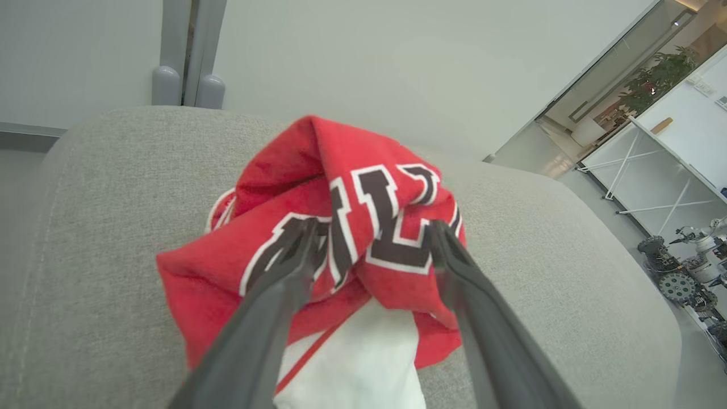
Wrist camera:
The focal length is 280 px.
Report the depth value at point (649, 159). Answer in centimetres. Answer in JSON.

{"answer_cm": 276.9}

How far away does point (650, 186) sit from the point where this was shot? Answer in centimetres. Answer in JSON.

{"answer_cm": 275.7}

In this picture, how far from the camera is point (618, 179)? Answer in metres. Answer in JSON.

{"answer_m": 2.993}

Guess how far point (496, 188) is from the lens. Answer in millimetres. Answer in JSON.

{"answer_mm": 460}

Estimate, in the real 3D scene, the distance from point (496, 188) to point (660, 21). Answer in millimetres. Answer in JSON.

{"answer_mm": 4485}

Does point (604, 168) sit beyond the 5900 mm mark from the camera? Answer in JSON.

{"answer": false}

